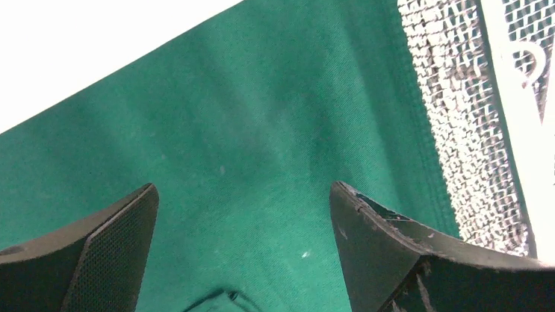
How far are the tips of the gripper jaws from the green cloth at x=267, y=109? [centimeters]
5.2
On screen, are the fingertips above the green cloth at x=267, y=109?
no
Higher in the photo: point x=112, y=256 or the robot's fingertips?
the robot's fingertips
